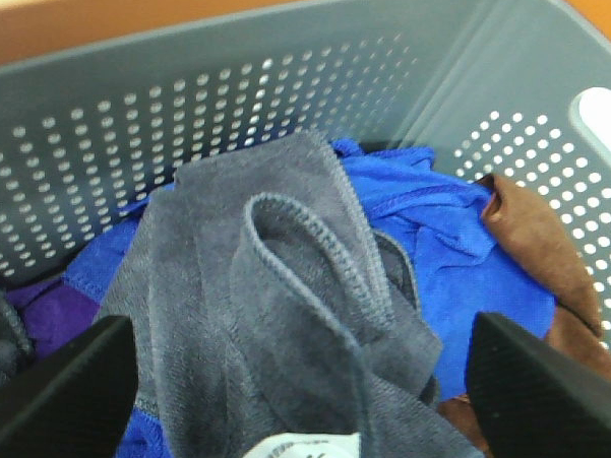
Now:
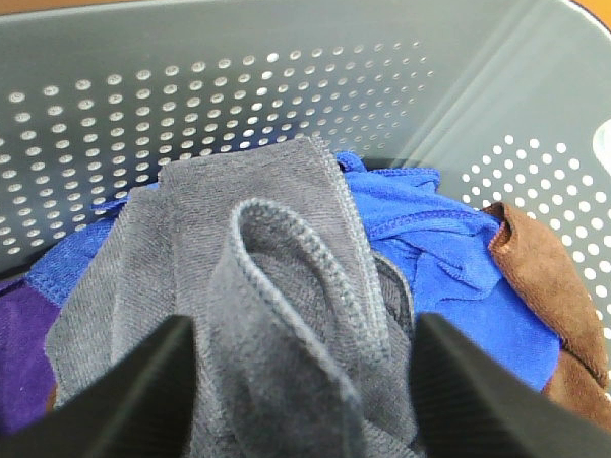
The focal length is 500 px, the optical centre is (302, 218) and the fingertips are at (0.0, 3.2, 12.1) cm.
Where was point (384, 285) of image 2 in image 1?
[386, 259]
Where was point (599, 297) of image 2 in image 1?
[588, 254]
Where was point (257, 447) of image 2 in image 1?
[284, 400]
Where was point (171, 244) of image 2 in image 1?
[193, 237]
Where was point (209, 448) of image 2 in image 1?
[243, 406]
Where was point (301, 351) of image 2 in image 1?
[312, 315]
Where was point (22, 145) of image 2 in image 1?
[54, 162]
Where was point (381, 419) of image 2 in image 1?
[391, 376]
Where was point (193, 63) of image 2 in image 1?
[198, 76]
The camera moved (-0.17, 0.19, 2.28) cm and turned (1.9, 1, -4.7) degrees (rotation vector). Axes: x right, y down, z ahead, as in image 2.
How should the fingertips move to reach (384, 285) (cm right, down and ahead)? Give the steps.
Same point in image 1: (386, 259)
Lens distortion: small
Without the rotation = (386, 259) rotated by (-1.9, -1, 4.7) degrees = (373, 282)
Disparity in x = 373 - 384 = -11 px
Pixels from centre = 373 - 302 = 71 px
Depth = (focal length * move right - pixels from centre * move ahead) / disparity = (500 * (-0.17) - 71 * 2.28) / (-11) = (-85 - 161.88) / (-11) = -246.88 / (-11) = 22.4 cm
Right of the camera = (x - centre x) * depth / focal length = (384 - 302) * 22.4 / 500 = 3.7 cm
Down from the camera = (y - centre y) * depth / focal length = (285 - 218) * 22.4 / 500 = 3.0 cm
From the fingertips = (right, down, depth) - fingertips = (3.7, 3.0, 22.4) - (0.0, 3.2, 12.1) = (3.7, -0.2, 10.3) cm
If I closed now, would that point be between the fingertips? no
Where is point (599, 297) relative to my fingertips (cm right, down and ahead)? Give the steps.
Same point in image 1: (588, 254)
Lens distortion: small
Without the rotation = (588, 254) rotated by (-1.9, -1, 4.7) degrees = (573, 293)
Disparity in x = 573 - 599 = -26 px
Pixels from centre = 573 - 302 = 271 px
Depth = (focal length * move right - pixels from centre * move ahead) / disparity = (500 * (-0.17) - 271 * 2.28) / (-26) = (-85 - 617.88) / (-26) = -702.88 / (-26) = 27.0 cm
Right of the camera ~ 15.8 cm
Down from the camera ~ 4.2 cm
From the fingertips = (right, down, depth) - fingertips = (15.8, 4.2, 27.0) - (0.0, 3.2, 12.1) = (15.8, 1.0, 14.9) cm
If I closed now, would that point be between the fingertips? no
